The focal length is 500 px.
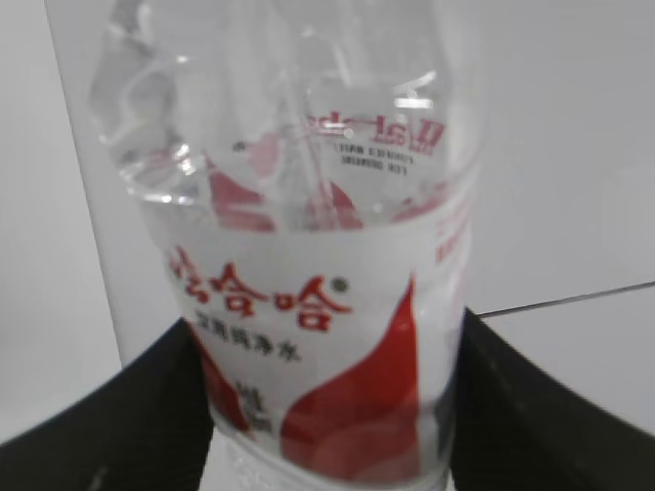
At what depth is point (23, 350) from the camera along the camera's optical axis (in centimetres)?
29.7

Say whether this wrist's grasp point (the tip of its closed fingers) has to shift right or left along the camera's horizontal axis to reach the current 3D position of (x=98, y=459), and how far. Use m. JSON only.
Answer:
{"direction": "left", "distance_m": 0.027}

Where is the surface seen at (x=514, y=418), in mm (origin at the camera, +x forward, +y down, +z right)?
(71, 27, 26)

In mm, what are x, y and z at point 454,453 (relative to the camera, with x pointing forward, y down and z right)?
(100, 45, 25)

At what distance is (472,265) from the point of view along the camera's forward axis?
0.33 m

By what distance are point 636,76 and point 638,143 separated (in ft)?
0.13

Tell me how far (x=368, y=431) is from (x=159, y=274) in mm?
318

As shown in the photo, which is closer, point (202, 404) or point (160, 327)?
point (202, 404)

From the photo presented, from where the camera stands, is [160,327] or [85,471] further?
[160,327]

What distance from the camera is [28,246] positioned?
1.056ft

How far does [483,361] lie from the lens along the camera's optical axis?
87 mm

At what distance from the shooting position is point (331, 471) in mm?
88

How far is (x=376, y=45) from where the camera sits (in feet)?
1.12

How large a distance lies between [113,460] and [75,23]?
1.270 feet

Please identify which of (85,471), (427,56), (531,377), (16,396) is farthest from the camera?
(427,56)

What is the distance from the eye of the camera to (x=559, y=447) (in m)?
0.06

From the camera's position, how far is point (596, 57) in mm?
308

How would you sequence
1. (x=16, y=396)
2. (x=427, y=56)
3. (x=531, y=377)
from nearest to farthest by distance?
(x=531, y=377) → (x=16, y=396) → (x=427, y=56)

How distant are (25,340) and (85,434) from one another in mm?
278

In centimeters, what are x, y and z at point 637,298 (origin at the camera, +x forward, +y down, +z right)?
(31.9, 4.5, 19.3)

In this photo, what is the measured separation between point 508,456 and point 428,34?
1.017 ft

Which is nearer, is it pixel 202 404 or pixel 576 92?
pixel 202 404

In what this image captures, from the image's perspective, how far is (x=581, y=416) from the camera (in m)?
0.07

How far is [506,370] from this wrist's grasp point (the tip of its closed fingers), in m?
0.05

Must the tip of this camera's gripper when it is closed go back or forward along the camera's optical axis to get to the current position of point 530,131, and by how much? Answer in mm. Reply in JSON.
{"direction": "forward", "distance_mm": 197}

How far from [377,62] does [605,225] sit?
181 mm

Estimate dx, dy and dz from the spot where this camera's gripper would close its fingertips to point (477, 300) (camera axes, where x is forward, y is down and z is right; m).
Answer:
(0.211, 0.023, 0.098)
